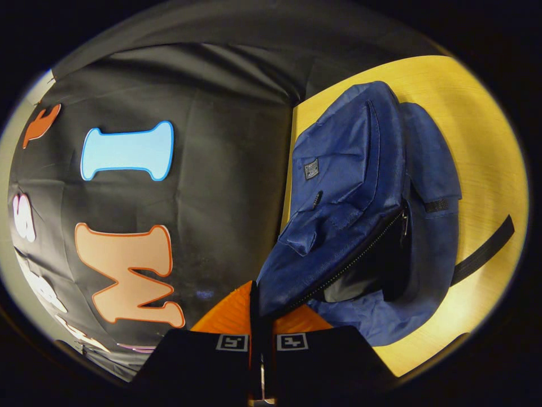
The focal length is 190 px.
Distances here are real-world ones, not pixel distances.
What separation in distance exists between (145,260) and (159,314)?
0.23 metres

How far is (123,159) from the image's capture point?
34.7 cm

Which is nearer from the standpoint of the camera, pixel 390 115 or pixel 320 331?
pixel 320 331

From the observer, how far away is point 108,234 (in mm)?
319

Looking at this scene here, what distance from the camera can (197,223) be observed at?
1.450 feet

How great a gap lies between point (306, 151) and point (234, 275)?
0.43 metres

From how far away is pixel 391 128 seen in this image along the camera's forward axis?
0.524 feet

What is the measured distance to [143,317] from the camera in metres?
0.36

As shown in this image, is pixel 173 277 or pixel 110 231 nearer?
pixel 110 231

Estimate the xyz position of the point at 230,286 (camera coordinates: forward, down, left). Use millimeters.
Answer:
(496, 291, 122)

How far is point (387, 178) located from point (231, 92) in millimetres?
515

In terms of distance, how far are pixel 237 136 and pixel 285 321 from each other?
1.617ft

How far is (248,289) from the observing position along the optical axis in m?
0.11

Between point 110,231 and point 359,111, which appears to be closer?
point 359,111

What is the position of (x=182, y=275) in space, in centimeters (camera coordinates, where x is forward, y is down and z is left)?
(43.0, 23.0, 24.8)

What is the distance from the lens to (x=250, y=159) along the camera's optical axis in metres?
0.49

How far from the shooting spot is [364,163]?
0.20m

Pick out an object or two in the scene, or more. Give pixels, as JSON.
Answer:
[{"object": "blue schoolbag", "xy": [371, 186]}, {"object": "black strap", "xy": [484, 249]}]
